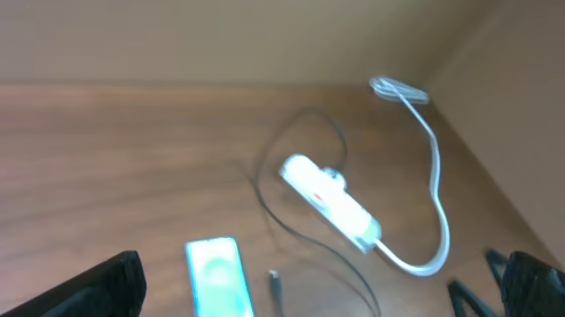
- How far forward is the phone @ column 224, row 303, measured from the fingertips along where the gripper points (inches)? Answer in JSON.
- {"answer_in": 10.6}
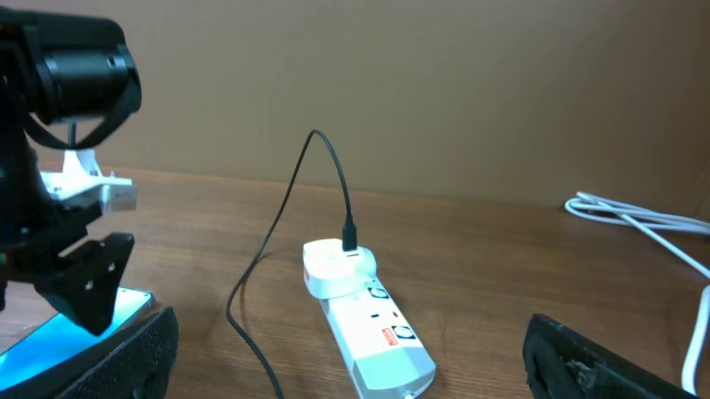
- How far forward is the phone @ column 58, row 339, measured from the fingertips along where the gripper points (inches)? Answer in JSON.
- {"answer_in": 6.0}
